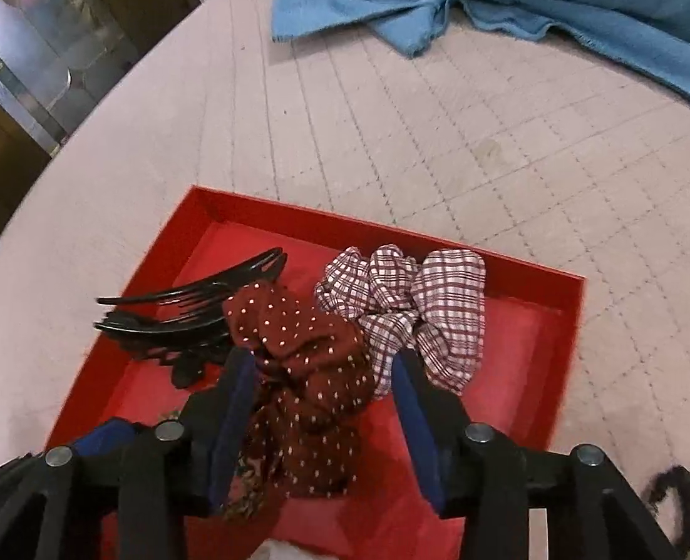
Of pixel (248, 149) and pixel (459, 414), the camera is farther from pixel (248, 149).
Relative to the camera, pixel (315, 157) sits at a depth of 268 millimeters.
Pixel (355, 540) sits 148 millimeters from the camera.
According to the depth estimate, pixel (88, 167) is 367 millimeters from the camera.
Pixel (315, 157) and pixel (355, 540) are 242 millimeters apart.
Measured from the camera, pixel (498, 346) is 175 millimeters away.
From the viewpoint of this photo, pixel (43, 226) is 342 millimeters away.
